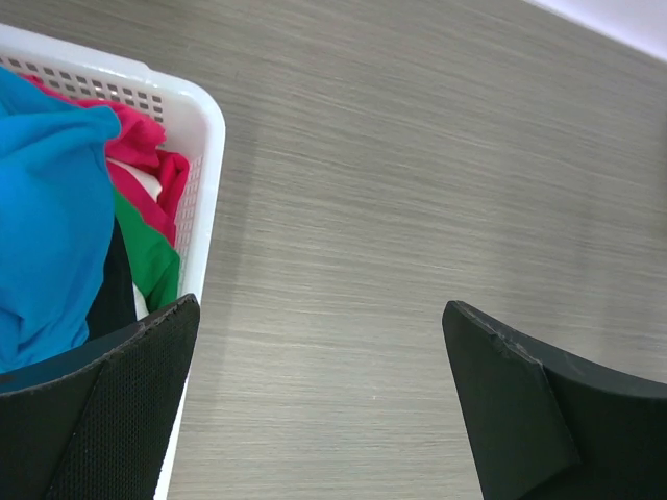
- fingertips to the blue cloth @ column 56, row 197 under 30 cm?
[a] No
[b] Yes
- b
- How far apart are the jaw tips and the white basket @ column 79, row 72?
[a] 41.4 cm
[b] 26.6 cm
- b
